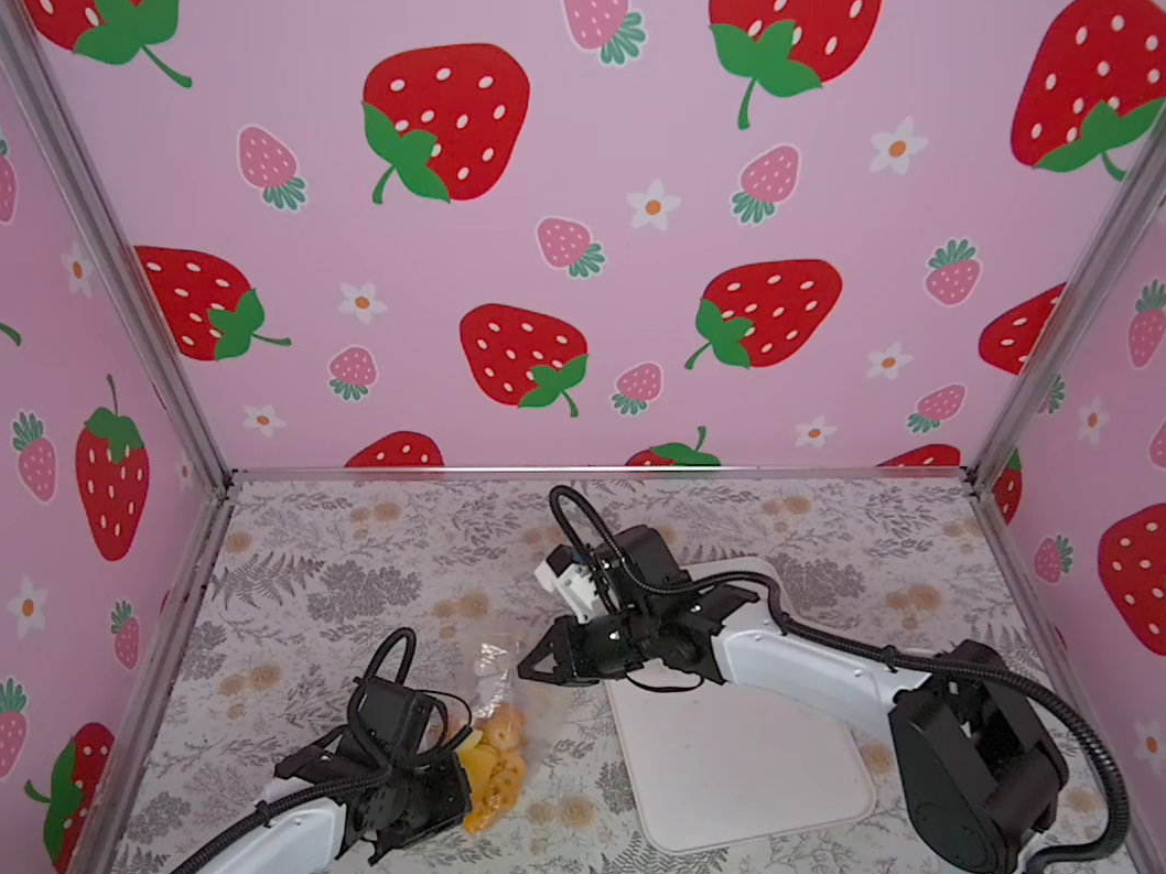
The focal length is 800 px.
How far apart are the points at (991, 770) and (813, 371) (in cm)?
72.6
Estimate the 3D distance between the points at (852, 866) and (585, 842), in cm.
28.8
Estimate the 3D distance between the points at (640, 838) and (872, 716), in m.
0.41
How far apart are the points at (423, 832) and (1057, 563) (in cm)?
91.0
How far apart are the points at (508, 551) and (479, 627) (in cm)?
14.3
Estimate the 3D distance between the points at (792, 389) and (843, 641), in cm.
65.8
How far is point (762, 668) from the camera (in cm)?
64.2
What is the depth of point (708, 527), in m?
1.18
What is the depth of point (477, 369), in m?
1.14
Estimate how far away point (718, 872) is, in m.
0.87
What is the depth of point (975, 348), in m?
1.11
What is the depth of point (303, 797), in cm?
57.5
